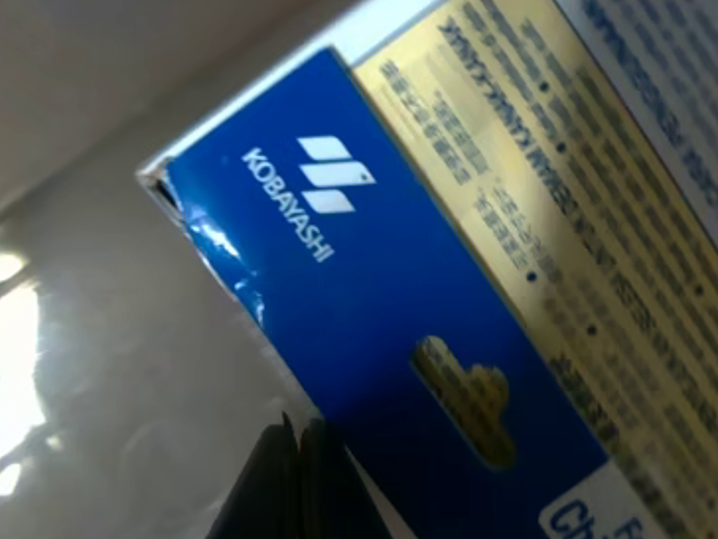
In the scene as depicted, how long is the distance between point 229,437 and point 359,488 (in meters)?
0.050

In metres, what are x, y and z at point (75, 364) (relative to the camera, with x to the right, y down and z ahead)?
(-0.053, 0.018, 0.116)

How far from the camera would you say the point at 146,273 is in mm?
115

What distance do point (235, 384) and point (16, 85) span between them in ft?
0.221

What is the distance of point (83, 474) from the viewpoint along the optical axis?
4.69 inches

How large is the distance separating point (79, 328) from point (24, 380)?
1.4cm

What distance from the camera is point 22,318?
11.4 cm

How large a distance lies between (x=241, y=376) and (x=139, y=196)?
3.8cm

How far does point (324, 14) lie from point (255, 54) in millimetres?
14

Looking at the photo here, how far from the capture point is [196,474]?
0.400 feet

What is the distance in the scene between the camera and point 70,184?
0.366 feet

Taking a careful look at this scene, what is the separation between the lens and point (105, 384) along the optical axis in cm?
11.7

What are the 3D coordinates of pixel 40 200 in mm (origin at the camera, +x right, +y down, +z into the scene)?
(-58, -13, 111)

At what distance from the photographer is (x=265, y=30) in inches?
4.41

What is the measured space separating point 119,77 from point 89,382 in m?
0.056

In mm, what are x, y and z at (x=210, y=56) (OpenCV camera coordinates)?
(-27, -38, 111)

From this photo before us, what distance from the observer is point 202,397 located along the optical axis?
120 millimetres

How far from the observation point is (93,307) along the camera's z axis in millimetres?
115
